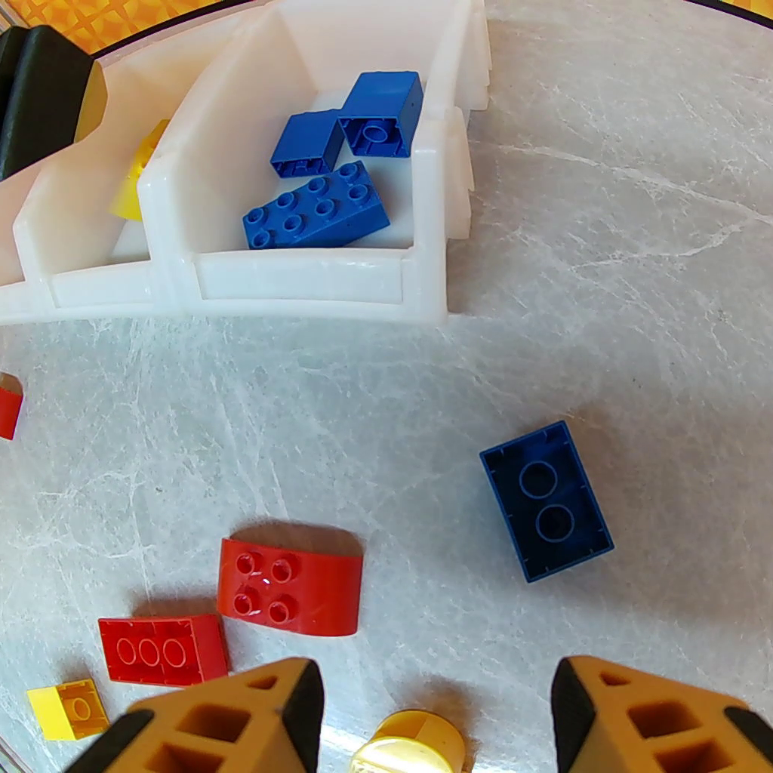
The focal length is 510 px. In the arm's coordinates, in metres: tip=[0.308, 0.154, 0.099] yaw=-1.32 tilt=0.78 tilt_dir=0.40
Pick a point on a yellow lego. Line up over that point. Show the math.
Yellow lego: pixel (69, 712)
Going straight down, the gripper lands at: (470, 616)
Offset right in the picture ≈ -0.204 m
Offset up in the picture ≈ -0.077 m
Picture right, in the arm's axes = (cos(yaw), sin(yaw)) = (cos(-1.32), sin(-1.32)) = (0.248, -0.969)
Picture up, in the arm's axes = (-sin(yaw), cos(yaw)) = (0.969, 0.248)
Move = offset right × picture right + offset up × picture up = -0.204 × (0.248, -0.969) + (-0.077) × (0.969, 0.248) = (-0.125, 0.179) m
Target = tip + move = (0.308, 0.154) + (-0.125, 0.179) = (0.183, 0.333) m
Length of the move = √((-0.125)² + 0.179²) = 0.218 m
Already lined up (within 0.02 m)? 0.218 ≥ 0.02, so no
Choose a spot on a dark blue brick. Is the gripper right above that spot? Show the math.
Dark blue brick: pixel (384, 103)
Going straight down, the gripper lands at: (470, 616)
Offset right in the picture ≈ -0.028 m
Offset up in the picture ≈ 0.225 m
Picture right, in the arm's axes = (cos(yaw), sin(yaw)) = (cos(-1.32), sin(-1.32)) = (0.248, -0.969)
Picture up, in the arm's axes = (-sin(yaw), cos(yaw)) = (0.969, 0.248)
Move = offset right × picture right + offset up × picture up = -0.028 × (0.248, -0.969) + 0.225 × (0.969, 0.248) = (0.211, 0.083) m
Target = tip + move = (0.308, 0.154) + (0.211, 0.083) = (0.519, 0.237) m
Length of the move = √(0.211² + 0.083²) = 0.227 m
Lined up (within 0.02 m)? 0.227 ≥ 0.02, so no
